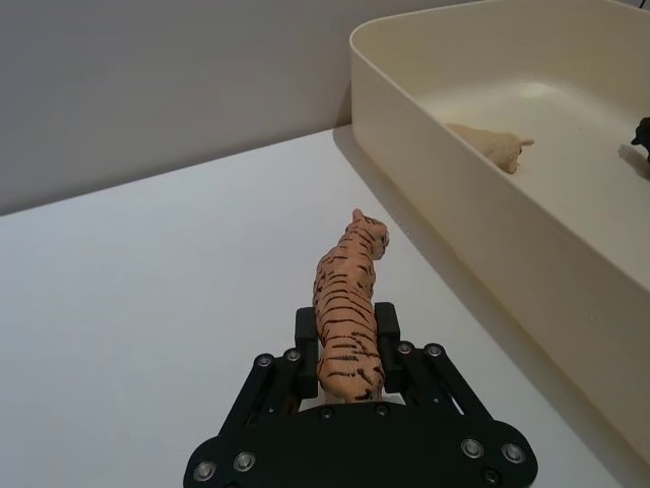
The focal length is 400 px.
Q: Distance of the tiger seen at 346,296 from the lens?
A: 6.3 in.
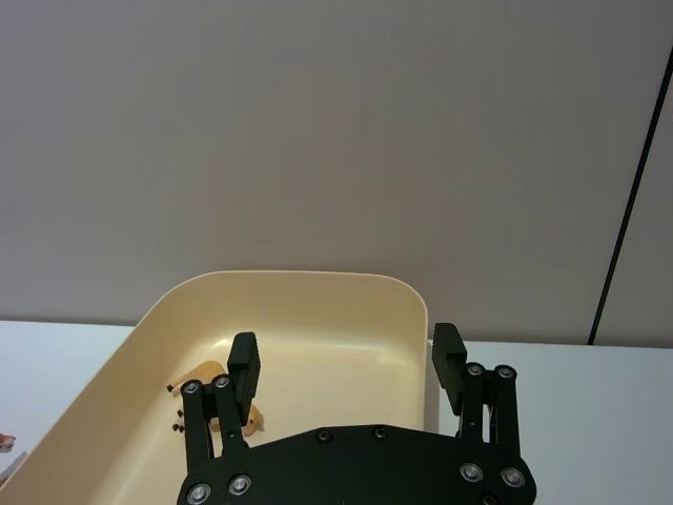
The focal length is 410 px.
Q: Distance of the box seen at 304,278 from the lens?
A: 15.2 in.
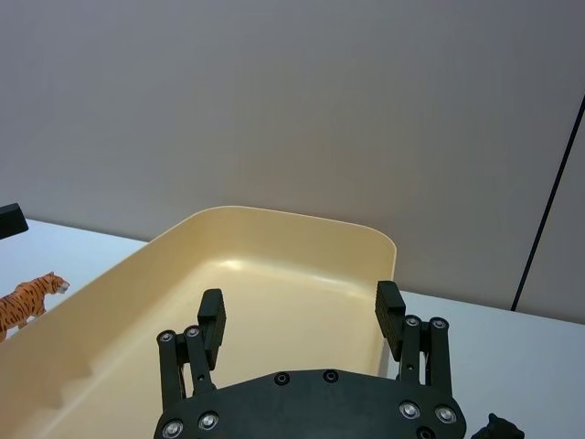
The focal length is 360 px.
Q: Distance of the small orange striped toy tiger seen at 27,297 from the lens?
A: 13.9 in.
